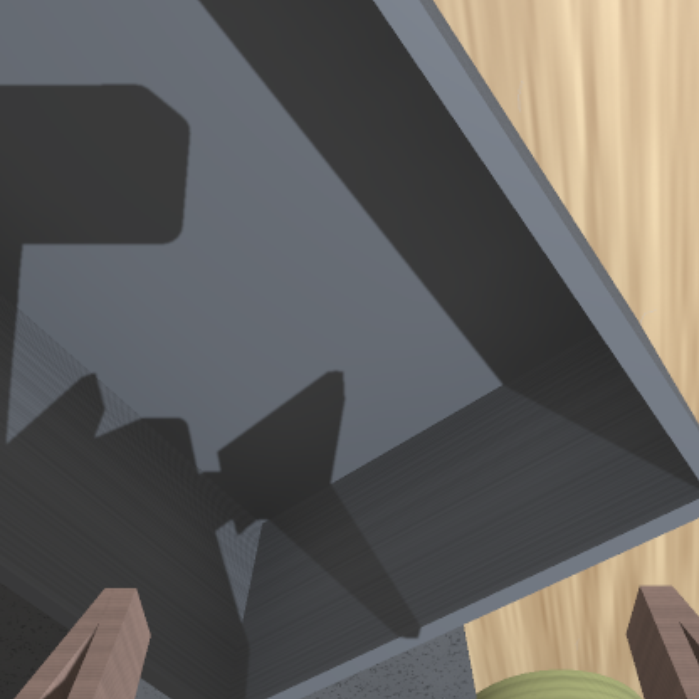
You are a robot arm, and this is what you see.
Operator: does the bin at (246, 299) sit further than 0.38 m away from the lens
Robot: No
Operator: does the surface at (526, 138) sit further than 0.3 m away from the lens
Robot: No
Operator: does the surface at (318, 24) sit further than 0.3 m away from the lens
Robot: No
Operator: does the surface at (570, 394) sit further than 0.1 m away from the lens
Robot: Yes
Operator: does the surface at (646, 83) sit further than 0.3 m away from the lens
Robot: No
